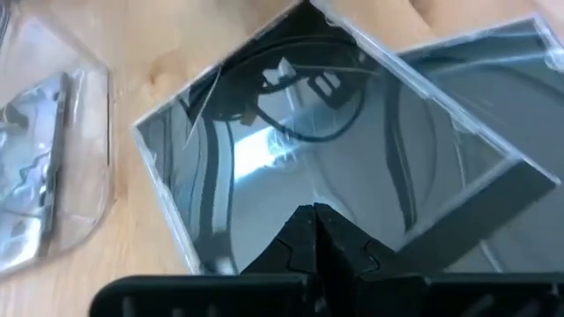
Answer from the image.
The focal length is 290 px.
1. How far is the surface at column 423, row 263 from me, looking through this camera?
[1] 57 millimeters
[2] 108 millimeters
[2]
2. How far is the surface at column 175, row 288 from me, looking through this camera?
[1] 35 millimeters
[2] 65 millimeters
[1]
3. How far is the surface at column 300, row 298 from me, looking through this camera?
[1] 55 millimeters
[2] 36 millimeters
[2]
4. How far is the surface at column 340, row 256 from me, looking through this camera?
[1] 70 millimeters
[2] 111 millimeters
[1]
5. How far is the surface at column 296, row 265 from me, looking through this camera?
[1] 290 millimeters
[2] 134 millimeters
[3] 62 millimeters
[3]
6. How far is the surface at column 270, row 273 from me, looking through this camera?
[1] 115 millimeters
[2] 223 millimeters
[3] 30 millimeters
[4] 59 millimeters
[4]
